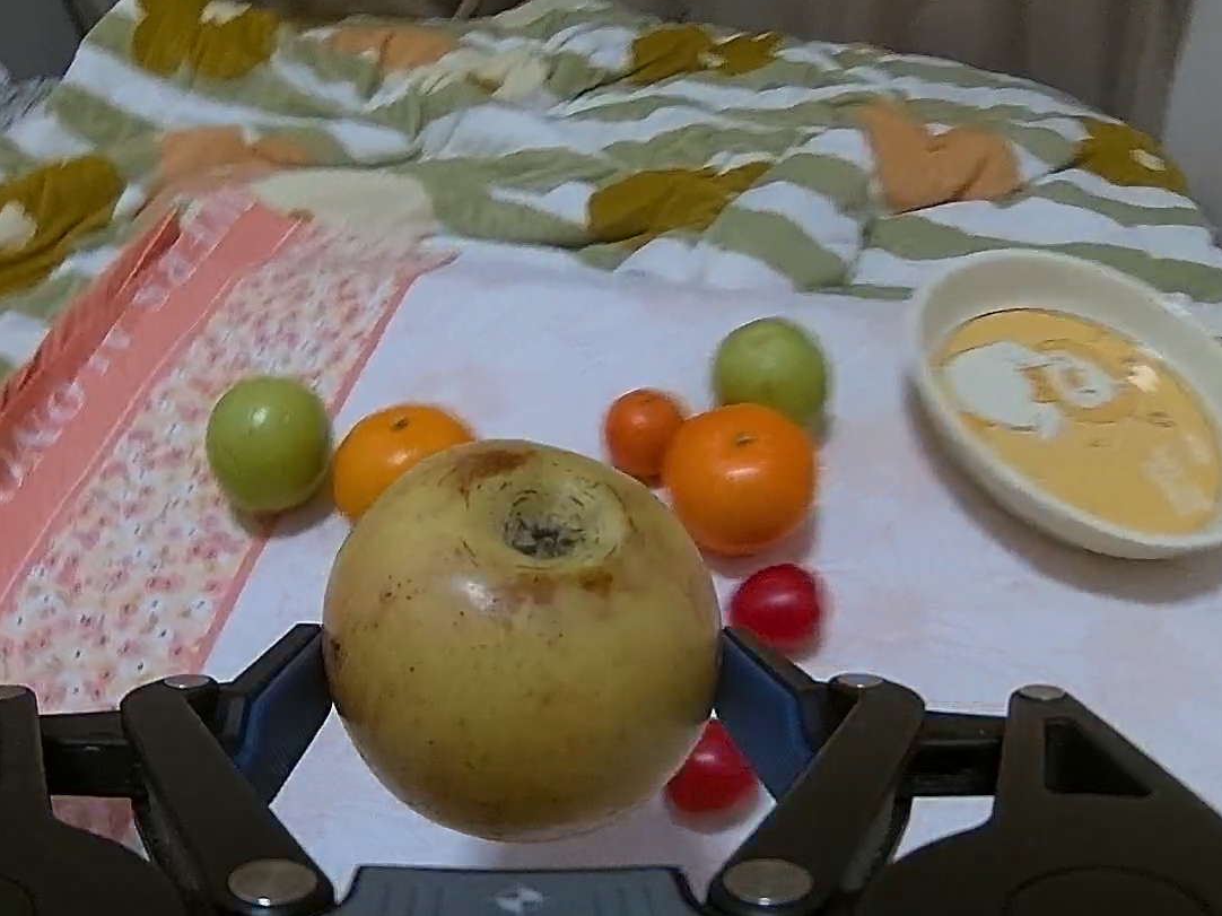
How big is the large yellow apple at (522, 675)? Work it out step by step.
Real size: about 6.0 cm
Opposite edges: (522, 442), (522, 839)
Size in the image = 839 - 442 = 397 px
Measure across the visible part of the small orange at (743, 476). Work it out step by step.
Real size: about 5.3 cm
Opposite edges: (721, 408), (767, 546)
Size in the image = sqrt((767 - 721)^2 + (546 - 408)^2) = 145 px
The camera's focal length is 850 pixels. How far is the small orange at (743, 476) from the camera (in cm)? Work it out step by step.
Depth = focal length * real size / size in the image = 850 * 5.3 / 145 = 31.1 cm
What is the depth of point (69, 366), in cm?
42.3
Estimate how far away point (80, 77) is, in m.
1.046
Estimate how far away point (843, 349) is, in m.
0.392
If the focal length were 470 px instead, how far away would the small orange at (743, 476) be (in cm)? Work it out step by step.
Depth = focal length * real size / size in the image = 470 * 5.3 / 145 = 17.2 cm
